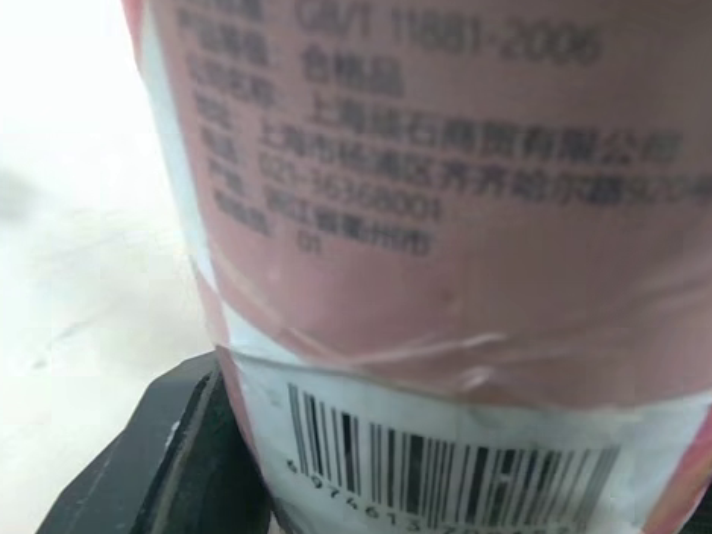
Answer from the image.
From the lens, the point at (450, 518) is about 52 millimetres away.
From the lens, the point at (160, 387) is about 68 millimetres away.
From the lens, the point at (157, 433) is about 62 millimetres away.
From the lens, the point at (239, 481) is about 67 millimetres away.
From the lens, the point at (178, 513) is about 57 millimetres away.
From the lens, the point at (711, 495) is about 67 millimetres away.
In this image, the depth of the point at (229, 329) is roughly 55 millimetres.
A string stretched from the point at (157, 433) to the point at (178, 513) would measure 9 millimetres.
